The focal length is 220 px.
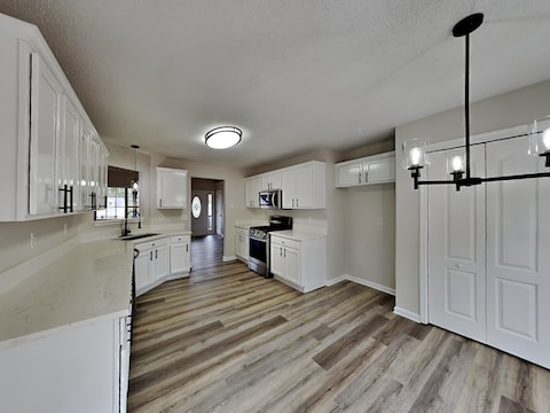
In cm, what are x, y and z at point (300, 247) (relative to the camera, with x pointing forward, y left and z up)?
(354, -41, -66)

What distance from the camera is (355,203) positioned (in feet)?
13.0

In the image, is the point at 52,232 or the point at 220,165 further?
the point at 220,165

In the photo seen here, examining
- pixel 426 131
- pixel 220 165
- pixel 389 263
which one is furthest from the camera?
pixel 220 165

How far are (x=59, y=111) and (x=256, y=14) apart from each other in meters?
1.31

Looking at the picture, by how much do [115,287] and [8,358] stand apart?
58cm

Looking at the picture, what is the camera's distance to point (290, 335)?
2.38 meters

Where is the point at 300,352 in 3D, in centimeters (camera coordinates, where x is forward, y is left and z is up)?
(212, -25, -143)

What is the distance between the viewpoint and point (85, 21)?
3.93 feet

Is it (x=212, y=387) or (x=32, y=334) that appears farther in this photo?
(x=212, y=387)

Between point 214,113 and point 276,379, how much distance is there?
8.60 ft

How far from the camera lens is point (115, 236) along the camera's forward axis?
352 cm

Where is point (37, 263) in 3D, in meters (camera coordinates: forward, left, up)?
(1.76, 1.99, -0.47)

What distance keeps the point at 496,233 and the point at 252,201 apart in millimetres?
4216

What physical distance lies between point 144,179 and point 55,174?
3.22m

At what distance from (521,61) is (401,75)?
82 cm

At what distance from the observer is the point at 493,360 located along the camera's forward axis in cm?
205

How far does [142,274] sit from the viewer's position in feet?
10.6

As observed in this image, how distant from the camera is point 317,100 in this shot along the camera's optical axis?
217 centimetres

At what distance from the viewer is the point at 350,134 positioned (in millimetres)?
3189

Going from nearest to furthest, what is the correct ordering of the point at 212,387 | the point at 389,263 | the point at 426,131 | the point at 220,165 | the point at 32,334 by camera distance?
the point at 32,334 < the point at 212,387 < the point at 426,131 < the point at 389,263 < the point at 220,165

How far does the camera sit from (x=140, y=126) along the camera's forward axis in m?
2.75

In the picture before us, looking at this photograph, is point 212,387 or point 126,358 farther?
point 212,387
